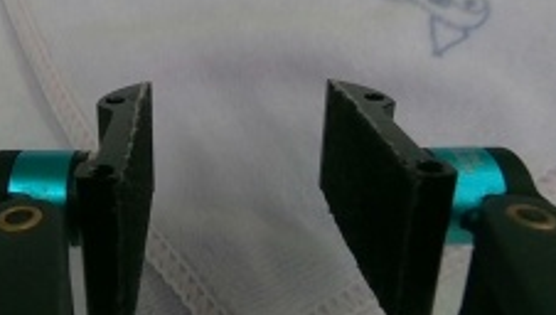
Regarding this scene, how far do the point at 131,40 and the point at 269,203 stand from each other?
0.075 metres

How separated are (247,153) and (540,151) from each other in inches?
3.59

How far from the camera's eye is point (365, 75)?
18.4cm

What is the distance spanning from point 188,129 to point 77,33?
5.6 centimetres

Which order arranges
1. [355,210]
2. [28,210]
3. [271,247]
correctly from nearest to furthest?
1. [28,210]
2. [355,210]
3. [271,247]

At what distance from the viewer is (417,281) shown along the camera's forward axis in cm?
8.4

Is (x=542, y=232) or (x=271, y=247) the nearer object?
(x=542, y=232)

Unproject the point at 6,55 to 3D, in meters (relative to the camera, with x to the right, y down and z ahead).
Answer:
(-0.098, -0.037, 0.178)

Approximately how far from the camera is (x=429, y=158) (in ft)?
0.268

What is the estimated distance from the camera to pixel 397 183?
0.082m

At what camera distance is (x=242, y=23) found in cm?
18.4

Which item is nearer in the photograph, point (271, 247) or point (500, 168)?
point (500, 168)

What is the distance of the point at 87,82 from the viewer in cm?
17.7

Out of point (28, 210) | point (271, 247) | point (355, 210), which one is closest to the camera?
point (28, 210)

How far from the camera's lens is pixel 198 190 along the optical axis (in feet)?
0.562

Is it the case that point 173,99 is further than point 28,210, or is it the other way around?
point 173,99

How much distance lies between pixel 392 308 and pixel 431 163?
0.023 m

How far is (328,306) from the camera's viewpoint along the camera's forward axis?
0.537 ft

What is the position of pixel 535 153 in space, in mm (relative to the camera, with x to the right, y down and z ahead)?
(79, -2, 183)

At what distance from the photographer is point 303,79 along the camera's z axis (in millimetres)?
182

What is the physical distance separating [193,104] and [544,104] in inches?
4.48

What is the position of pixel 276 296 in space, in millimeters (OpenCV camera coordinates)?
(-1, 40, 163)
